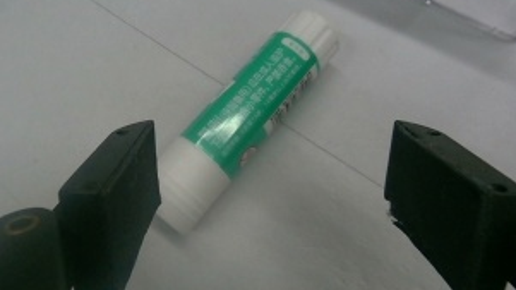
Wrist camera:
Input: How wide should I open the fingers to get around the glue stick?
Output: Side to side, the width of the glue stick is about 22 millimeters.
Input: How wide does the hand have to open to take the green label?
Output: The physical width of the green label comes out to 22 millimeters.
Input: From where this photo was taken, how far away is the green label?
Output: From where the picture was taken, the green label is about 129 millimeters away.
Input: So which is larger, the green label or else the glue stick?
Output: Going by longest dimension, the larger of the green label and the glue stick is the glue stick.
